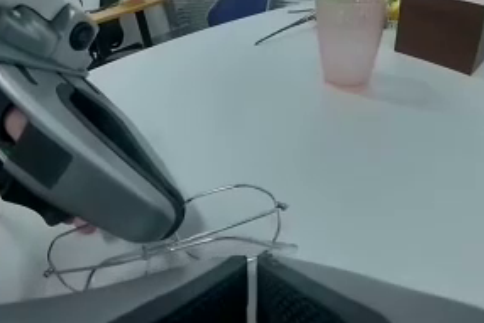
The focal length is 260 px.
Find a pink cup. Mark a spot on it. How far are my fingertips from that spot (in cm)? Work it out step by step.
Where the fingertips would meet: at (235, 252), depth ~ 10.7 cm
Pink cup: at (351, 39), depth ~ 24.8 cm
Ahead = object depth - fingertip depth = 24.8 - 10.7 = 14.1 cm
Right of the fingertips ~ 11.0 cm
Down from the fingertips ~ -14.8 cm
Straight-line distance = sqrt(ahead**2 + right**2 + down**2) = sqrt(14.1**2 + 11.0**2 + (-14.8)**2) = 23.2 cm
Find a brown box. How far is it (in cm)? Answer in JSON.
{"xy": [449, 29], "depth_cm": 28.6}
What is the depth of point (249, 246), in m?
0.150
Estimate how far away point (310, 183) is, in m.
0.185
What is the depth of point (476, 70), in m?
0.300
